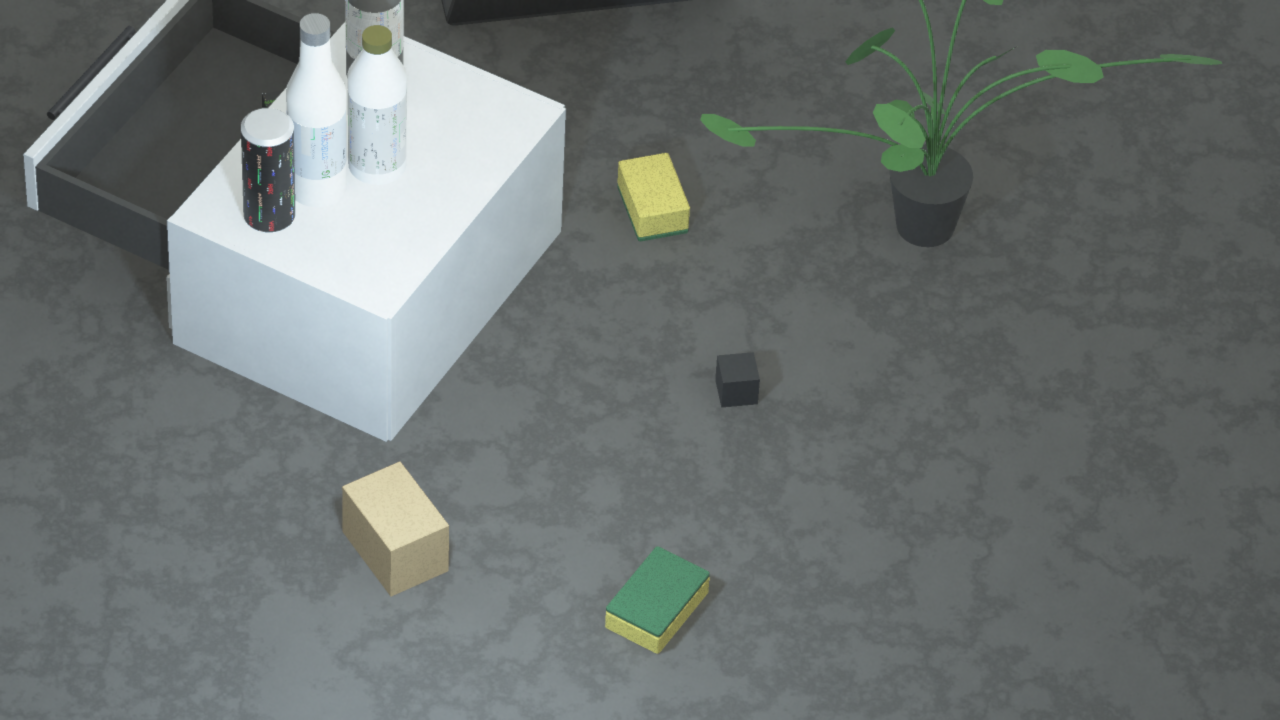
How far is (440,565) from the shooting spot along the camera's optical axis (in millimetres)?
5009

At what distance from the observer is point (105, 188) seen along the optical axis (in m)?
5.226

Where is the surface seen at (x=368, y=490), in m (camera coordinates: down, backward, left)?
(0.130, -4.997, 0.271)

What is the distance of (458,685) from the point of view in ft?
16.164

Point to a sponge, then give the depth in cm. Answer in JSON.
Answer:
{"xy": [653, 197], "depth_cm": 532.9}

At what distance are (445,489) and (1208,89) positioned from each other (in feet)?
3.372

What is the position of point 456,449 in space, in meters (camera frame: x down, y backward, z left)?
(0.092, -5.133, 0.188)

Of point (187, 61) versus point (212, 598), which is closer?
point (212, 598)

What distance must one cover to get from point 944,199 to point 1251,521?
48.6cm

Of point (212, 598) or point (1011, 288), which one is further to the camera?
point (1011, 288)

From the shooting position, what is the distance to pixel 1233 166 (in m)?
5.449

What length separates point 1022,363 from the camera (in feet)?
17.201

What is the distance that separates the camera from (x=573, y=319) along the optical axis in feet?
17.260

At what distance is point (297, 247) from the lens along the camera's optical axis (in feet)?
16.604

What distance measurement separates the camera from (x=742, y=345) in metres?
5.245

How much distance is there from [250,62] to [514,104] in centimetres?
32.8

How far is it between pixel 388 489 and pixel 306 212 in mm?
309

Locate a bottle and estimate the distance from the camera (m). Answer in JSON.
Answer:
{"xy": [377, 110], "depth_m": 5.044}
